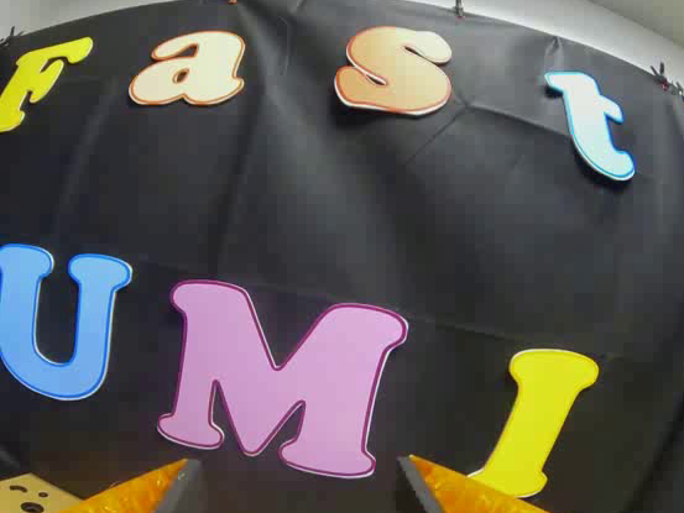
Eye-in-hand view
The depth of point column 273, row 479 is 52.4 cm.
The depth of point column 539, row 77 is 61.0 cm.
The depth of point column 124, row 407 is 54.2 cm.
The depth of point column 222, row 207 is 57.2 cm.
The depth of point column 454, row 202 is 56.3 cm.
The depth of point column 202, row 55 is 63.2 cm.
